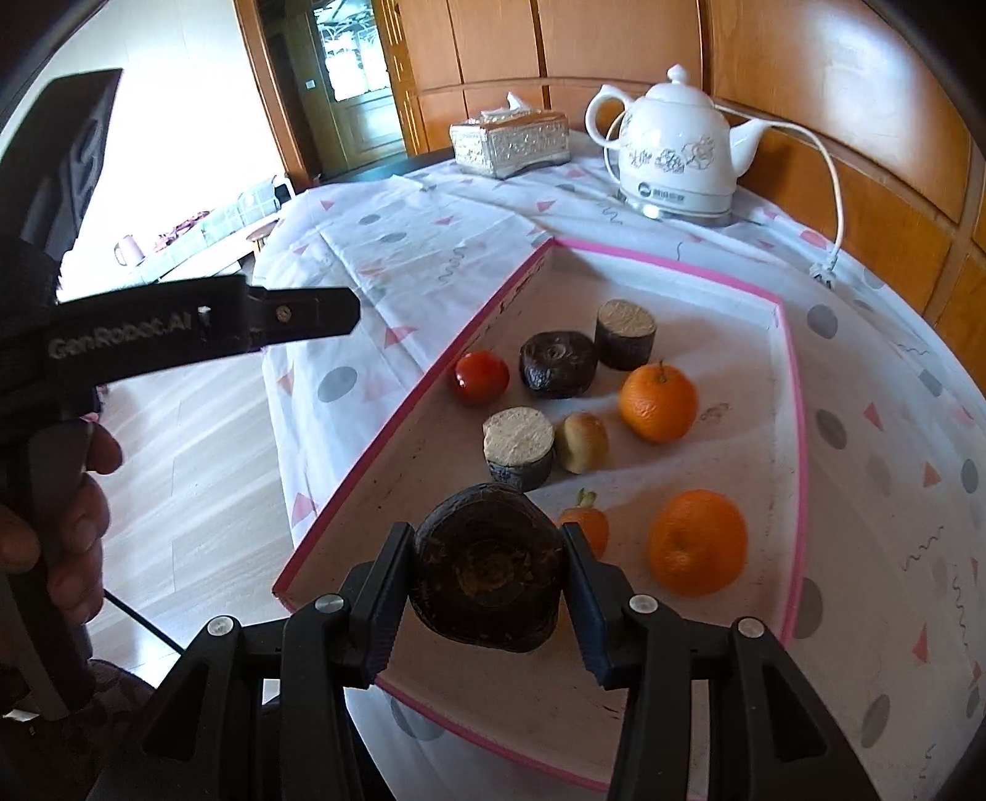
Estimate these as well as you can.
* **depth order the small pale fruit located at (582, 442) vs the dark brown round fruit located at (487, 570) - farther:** The small pale fruit
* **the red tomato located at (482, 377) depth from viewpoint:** 18.8 centimetres
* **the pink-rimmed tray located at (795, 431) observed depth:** 14.1 centimetres
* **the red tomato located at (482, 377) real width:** 2.8 centimetres
